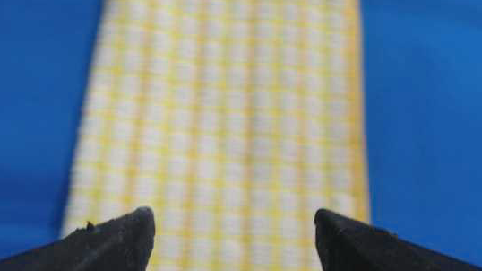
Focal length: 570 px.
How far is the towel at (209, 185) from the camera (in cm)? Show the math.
Real size: about 13.8 cm
Opposite edges: (71, 185), (365, 185)
Apparent size = 365 - 71 = 294 px
Depth = focal length * real size / apparent size = 570 * 13.8 / 294 = 26.8 cm
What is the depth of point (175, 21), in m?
0.295
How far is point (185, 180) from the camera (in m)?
0.263
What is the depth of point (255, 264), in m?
0.253
